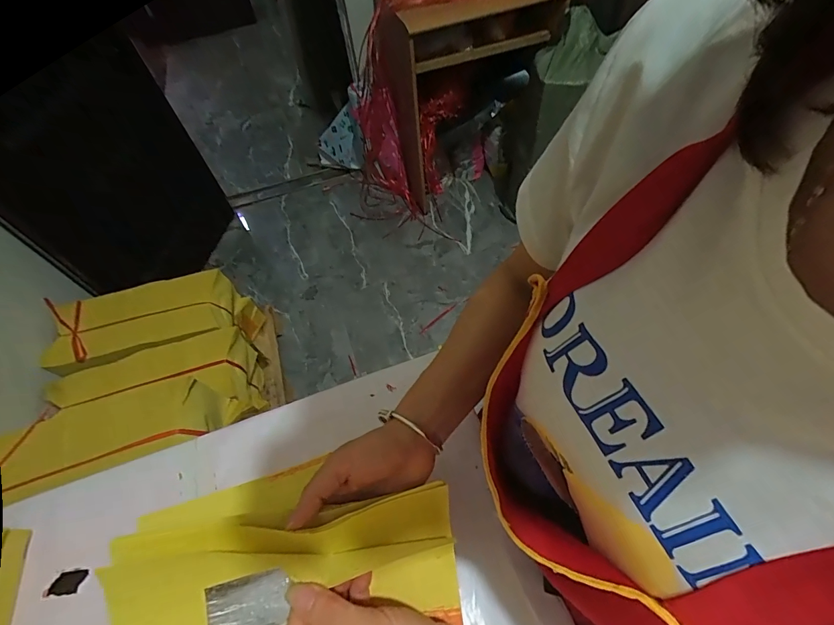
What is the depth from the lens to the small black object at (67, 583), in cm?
38.7
